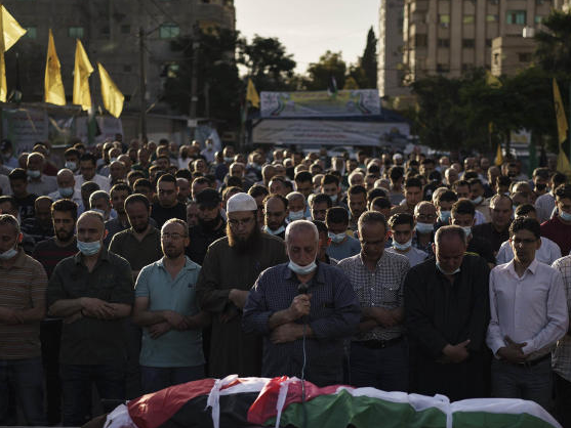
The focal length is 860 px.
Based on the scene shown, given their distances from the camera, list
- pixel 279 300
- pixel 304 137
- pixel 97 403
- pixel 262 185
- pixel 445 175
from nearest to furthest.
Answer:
pixel 279 300 < pixel 97 403 < pixel 262 185 < pixel 445 175 < pixel 304 137

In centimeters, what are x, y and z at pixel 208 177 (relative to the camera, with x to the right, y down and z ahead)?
(-106, -50, 1190)

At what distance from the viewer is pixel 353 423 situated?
3934mm

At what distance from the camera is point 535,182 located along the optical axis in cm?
1222

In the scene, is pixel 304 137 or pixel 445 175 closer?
pixel 445 175

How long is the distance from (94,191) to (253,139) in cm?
3059

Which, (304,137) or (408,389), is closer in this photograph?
(408,389)

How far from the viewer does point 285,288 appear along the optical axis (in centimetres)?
566

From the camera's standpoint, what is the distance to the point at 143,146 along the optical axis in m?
20.3

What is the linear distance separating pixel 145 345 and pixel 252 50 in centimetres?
5669

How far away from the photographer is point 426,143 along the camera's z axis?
2181 inches

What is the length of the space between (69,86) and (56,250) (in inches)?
2557

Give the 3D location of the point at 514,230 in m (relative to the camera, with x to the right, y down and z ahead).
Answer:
(1.65, 0.12, 6.14)

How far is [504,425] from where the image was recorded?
3968 millimetres

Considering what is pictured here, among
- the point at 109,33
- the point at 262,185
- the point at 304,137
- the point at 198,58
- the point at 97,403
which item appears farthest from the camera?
the point at 109,33

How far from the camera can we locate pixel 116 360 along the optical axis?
6402mm

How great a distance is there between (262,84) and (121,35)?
1613cm

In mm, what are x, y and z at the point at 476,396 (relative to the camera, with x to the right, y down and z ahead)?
(1423, 1365, 6293)

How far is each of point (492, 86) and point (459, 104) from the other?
1349 centimetres

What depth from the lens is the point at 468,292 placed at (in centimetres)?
608

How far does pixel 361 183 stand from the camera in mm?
12035

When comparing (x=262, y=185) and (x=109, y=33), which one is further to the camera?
(x=109, y=33)

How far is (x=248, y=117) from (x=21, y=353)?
3551cm
